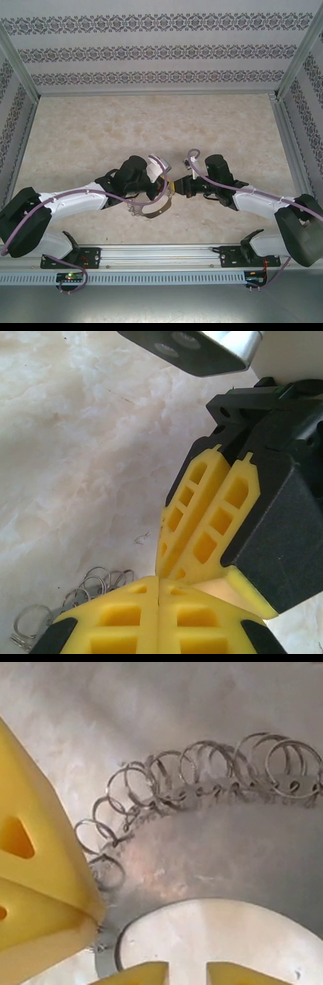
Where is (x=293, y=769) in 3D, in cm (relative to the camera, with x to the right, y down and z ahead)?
(5.1, -2.1, 20.6)

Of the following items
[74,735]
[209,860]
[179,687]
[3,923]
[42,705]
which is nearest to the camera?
[3,923]

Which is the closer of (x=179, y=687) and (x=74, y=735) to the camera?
(x=179, y=687)

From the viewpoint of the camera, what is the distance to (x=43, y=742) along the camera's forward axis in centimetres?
35.1

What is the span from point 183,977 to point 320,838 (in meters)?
0.077

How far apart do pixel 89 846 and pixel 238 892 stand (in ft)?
0.331

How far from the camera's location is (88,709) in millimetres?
325

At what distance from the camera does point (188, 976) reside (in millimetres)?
214

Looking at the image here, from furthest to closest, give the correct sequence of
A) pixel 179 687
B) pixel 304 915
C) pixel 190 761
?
pixel 179 687, pixel 190 761, pixel 304 915

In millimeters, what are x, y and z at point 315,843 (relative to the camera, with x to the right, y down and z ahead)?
(54, 7, 190)

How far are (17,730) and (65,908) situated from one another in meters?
0.328

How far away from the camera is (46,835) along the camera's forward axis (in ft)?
0.265

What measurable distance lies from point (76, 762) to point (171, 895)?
11.8cm

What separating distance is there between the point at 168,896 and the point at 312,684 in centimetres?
10.6

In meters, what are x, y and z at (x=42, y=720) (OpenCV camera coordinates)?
(-0.080, -0.069, 0.362)

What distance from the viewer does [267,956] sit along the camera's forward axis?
19.1 centimetres

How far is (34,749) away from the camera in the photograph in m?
0.357

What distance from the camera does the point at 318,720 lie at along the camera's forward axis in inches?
8.02

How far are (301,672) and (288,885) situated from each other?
88 mm

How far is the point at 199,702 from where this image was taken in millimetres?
255

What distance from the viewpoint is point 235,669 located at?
9.62 inches

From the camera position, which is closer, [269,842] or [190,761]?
[269,842]

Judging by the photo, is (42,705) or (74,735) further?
(42,705)
